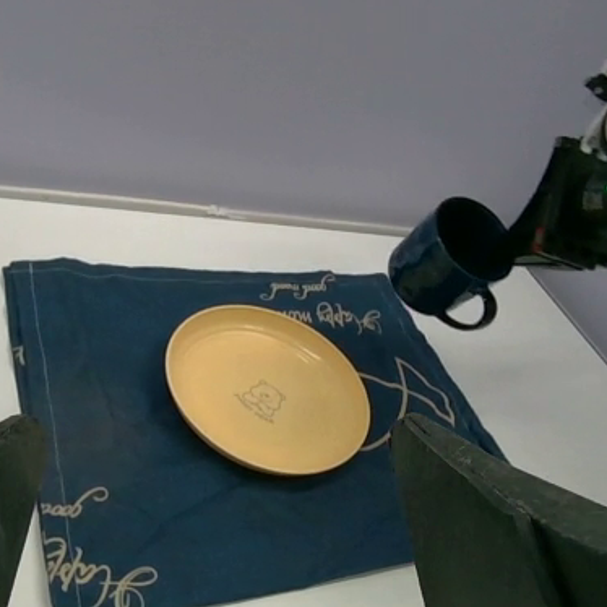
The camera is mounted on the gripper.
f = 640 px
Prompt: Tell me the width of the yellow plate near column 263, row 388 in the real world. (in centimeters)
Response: To fit around the yellow plate near column 263, row 388, the fingers should spread 19.6 cm.

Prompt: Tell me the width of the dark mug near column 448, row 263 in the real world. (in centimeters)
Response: To grasp the dark mug near column 448, row 263, the gripper must open about 9.2 cm.

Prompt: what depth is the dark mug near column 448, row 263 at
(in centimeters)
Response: Seen from the camera, the dark mug near column 448, row 263 lies at a depth of 55.4 cm.

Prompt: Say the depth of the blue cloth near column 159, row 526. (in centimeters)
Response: The camera sees the blue cloth near column 159, row 526 at a depth of 47.1 cm.

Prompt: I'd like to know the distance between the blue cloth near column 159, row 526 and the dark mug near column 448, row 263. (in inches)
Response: The blue cloth near column 159, row 526 and the dark mug near column 448, row 263 are 13.0 in apart.

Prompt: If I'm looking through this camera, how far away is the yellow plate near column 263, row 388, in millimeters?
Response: The yellow plate near column 263, row 388 appears at a camera distance of 604 mm.

